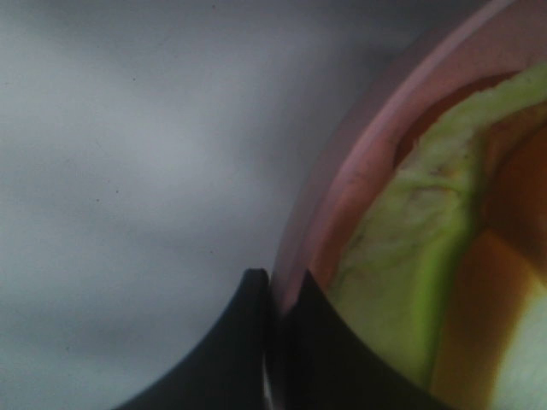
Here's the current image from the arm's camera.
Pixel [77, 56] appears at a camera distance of 6.9 inches.
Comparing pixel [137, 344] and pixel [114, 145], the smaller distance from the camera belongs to pixel [114, 145].
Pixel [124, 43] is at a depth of 7.1 inches.
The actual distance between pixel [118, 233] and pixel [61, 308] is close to 1.8 inches.
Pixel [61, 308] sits 8.1 inches from the camera.
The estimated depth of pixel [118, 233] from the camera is 8.1 inches.
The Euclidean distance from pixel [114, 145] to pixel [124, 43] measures 1.7 inches.
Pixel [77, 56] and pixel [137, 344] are 5.8 inches apart.
